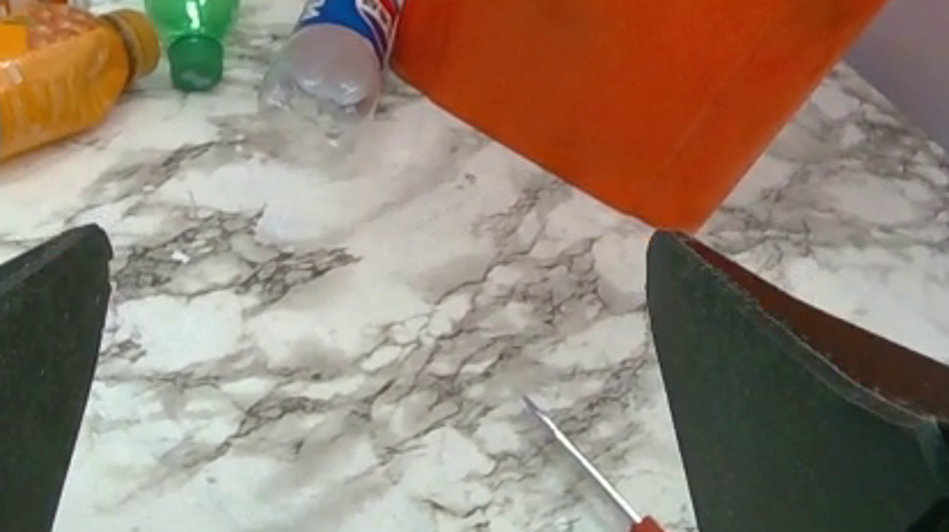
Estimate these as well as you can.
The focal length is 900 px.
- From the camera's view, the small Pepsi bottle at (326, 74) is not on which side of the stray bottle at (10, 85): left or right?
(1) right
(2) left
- 2
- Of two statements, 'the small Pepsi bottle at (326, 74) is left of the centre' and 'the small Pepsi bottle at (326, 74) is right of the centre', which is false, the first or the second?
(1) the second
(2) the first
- 1
